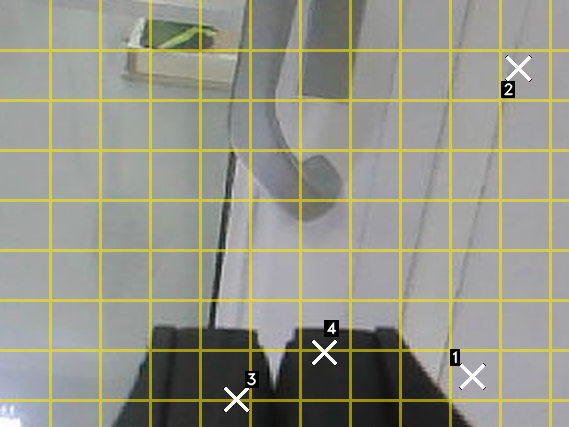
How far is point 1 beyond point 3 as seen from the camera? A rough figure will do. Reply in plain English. The depth of point 1 exceeds that of point 3 by 48 cm.
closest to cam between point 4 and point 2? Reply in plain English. Depth-wise, of point 4 and point 2, the nearer is point 4.
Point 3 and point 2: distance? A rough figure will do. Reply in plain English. The distance from point 3 to point 2 is 41 cm.
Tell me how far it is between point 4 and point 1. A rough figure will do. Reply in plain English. A straight line from point 4 to point 1 would be 49 cm long.
